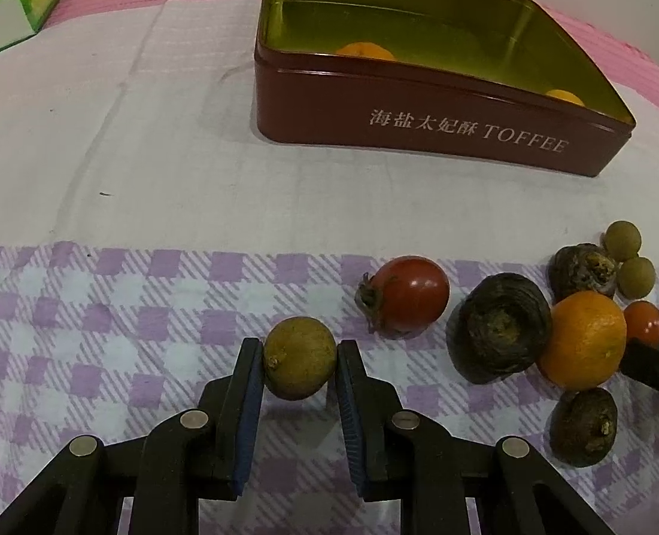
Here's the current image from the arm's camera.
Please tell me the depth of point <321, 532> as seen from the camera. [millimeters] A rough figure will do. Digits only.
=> 104
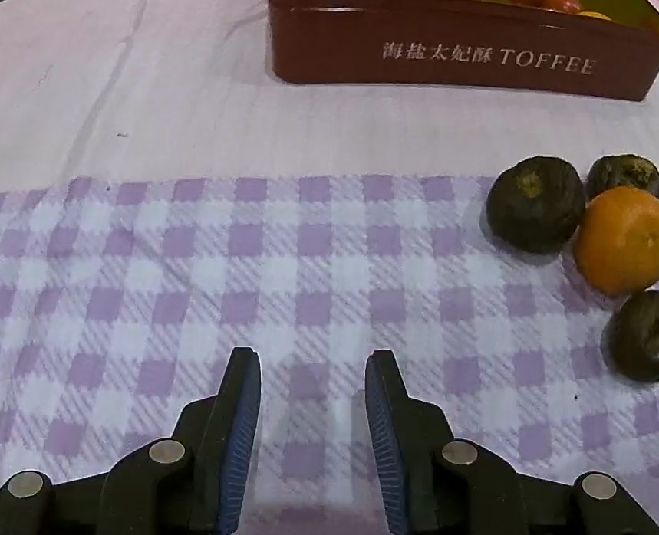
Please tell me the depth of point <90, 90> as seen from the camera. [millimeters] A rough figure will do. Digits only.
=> 220
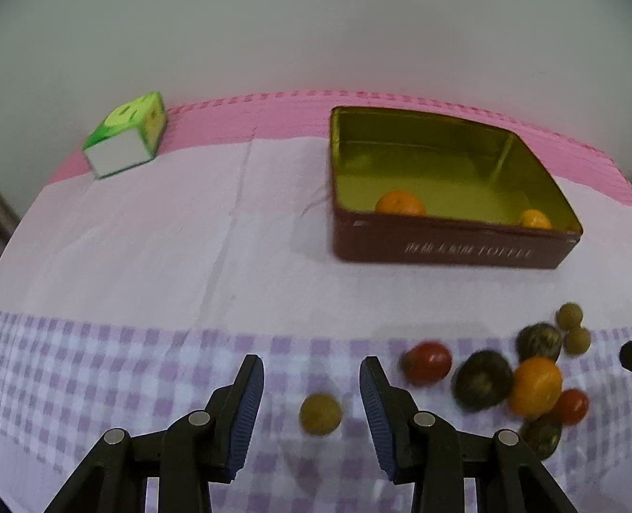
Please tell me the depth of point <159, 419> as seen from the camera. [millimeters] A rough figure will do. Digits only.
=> 150
